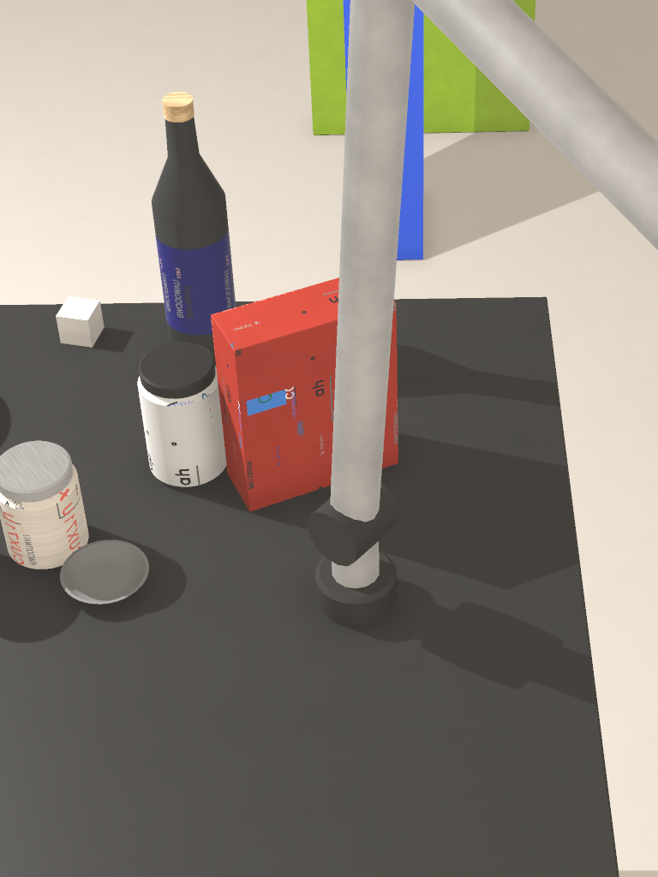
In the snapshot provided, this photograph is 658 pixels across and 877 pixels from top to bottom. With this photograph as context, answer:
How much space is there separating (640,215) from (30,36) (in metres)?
3.545

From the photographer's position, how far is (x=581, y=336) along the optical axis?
10.490 ft

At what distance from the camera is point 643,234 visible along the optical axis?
0.937 metres

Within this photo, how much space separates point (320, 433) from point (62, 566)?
0.894ft

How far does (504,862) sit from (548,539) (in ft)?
1.187

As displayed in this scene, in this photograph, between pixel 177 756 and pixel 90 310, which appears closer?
pixel 177 756

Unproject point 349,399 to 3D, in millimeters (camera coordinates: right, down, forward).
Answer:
(17, -31, 1308)

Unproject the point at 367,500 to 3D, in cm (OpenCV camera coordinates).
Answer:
(3.3, 5.3, 139.1)

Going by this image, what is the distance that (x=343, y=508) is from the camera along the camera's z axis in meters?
1.398

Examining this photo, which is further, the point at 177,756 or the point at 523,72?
the point at 177,756

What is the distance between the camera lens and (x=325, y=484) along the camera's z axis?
161.1 cm

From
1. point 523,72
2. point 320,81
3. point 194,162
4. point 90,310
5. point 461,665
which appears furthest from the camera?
point 320,81

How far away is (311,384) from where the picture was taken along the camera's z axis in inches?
59.94

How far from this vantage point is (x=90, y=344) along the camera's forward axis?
179.6cm

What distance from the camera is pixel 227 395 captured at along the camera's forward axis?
1535mm

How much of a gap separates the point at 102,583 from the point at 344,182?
52.0cm

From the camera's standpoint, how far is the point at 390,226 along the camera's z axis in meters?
1.192
